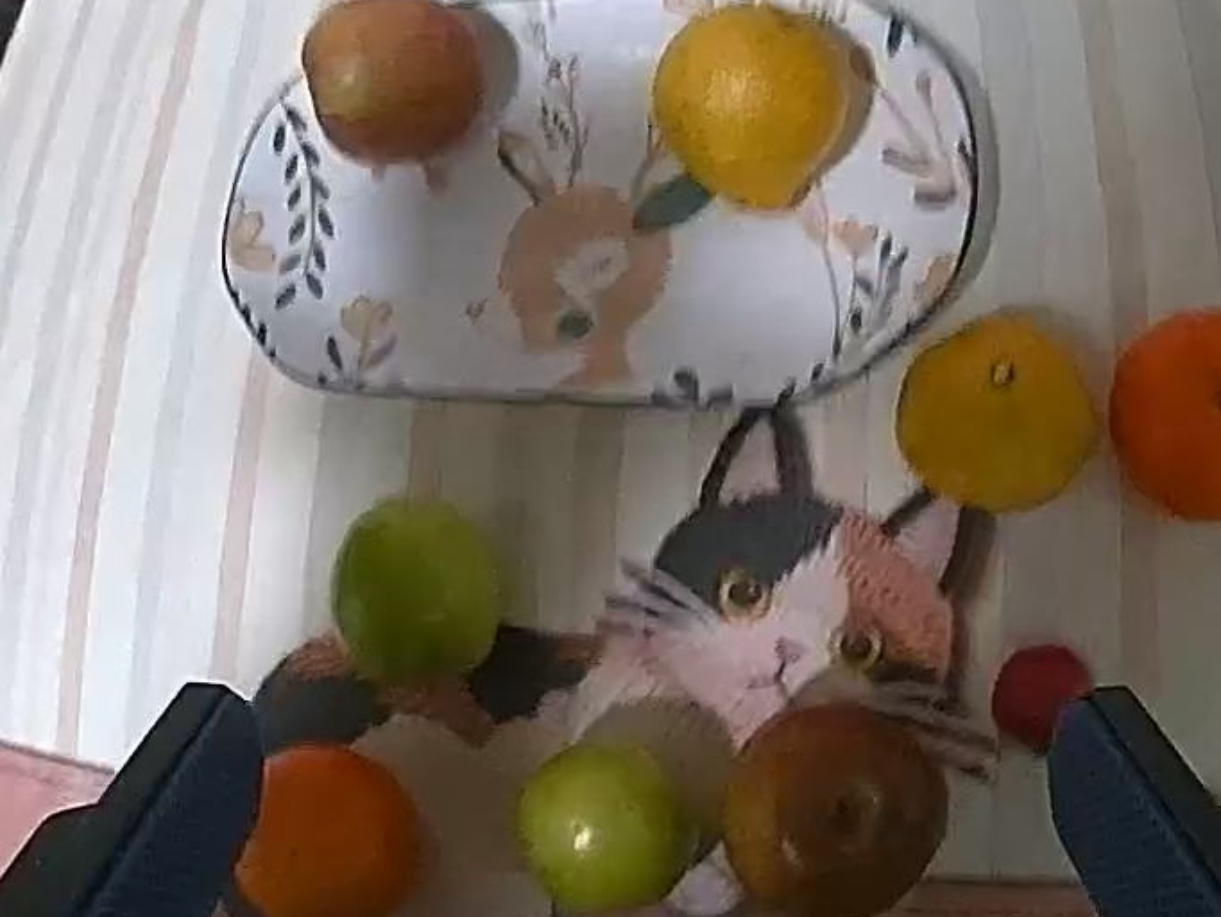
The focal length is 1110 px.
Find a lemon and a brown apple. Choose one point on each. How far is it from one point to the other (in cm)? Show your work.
Lemon: pixel (752, 88), depth ≈ 32.4 cm
Brown apple: pixel (833, 817), depth ≈ 27.3 cm
Offset across the image ≈ 20.3 cm
Depth offset = 32.4 - 27.3 = 5.1 cm
Distance = √(offset across the image² + depth offset²) = √(20.3² + 5.1²) = 20.9 cm
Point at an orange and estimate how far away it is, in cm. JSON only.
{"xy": [1211, 419], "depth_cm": 28.1}
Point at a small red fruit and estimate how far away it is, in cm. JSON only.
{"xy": [1041, 679], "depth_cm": 29.6}
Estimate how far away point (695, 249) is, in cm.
37.5
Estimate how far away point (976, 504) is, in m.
0.31
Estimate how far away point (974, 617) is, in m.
0.33
